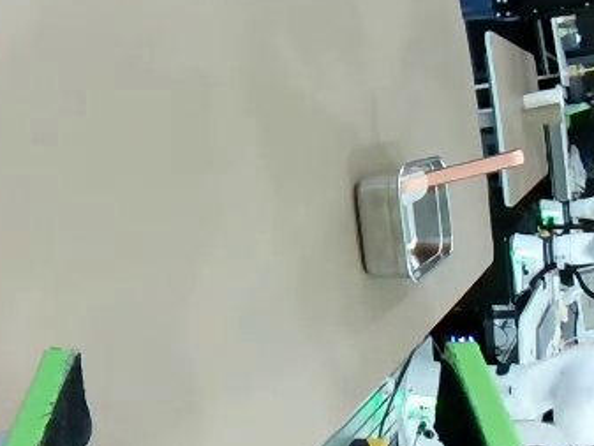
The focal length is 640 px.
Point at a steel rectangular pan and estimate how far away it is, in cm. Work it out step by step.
Position in the image: (383, 228)
Edges: (398, 170), (410, 278)
Size in the image = sqrt((410 - 398)**2 + (278 - 170)**2) = 109 px
True size ~ 11.3 cm
Distance from the camera = focal length * true size / size in the image = 640 * 11.3 / 109 = 66.3 cm
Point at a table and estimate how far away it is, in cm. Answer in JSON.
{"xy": [81, 69], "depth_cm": 36.8}
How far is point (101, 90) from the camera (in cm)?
38.0
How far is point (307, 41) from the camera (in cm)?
61.6
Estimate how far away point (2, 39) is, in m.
0.319
